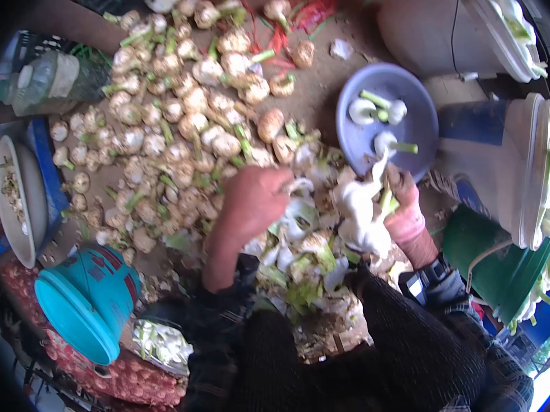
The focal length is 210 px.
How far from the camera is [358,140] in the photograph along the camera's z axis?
39.4 cm

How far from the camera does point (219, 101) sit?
0.316 metres

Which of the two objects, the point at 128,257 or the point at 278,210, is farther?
the point at 128,257

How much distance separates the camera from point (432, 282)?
246mm

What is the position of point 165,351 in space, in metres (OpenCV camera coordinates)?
(-0.334, 0.430, 0.452)

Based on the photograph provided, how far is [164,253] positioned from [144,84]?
1.248 ft

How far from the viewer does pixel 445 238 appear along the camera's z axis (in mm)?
499

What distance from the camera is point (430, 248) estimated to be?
25.7cm

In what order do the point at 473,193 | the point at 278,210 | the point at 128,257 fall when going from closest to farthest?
the point at 278,210, the point at 473,193, the point at 128,257

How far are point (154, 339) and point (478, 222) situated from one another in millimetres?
989

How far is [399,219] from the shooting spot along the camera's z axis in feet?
0.863

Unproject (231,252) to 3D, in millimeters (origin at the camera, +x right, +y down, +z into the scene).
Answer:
(-47, 50, 219)

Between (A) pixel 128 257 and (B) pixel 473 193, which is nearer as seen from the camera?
(B) pixel 473 193

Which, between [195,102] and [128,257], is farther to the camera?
[128,257]

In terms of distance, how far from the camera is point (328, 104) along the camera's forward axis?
0.375 meters

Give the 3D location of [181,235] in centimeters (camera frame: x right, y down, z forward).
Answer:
(-19.2, 5.9, 40.1)

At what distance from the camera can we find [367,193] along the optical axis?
0.235 metres

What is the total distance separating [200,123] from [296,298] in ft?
1.166

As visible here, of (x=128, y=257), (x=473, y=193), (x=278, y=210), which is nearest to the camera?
(x=278, y=210)

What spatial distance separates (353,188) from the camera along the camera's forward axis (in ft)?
0.736

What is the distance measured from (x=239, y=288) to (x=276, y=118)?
0.266 meters

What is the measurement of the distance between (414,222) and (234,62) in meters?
0.381

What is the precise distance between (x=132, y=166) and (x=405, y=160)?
0.572 meters
